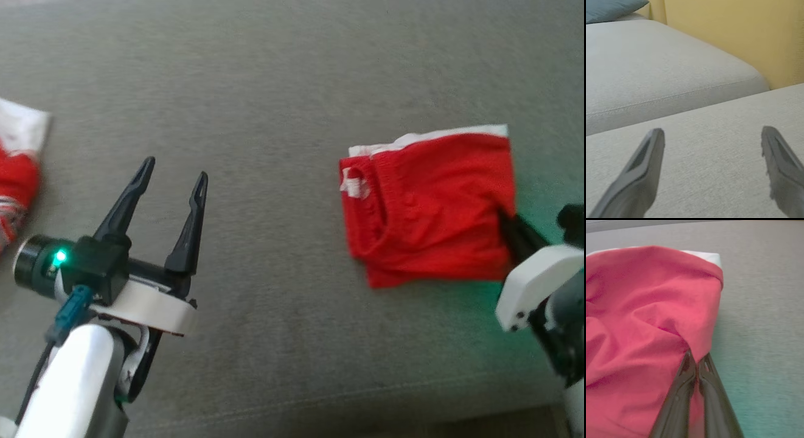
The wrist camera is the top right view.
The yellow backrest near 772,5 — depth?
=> 67.3 cm
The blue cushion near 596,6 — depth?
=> 149.7 cm
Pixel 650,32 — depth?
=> 110.3 cm
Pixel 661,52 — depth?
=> 77.5 cm
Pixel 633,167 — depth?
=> 8.6 cm
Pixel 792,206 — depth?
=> 7.4 cm
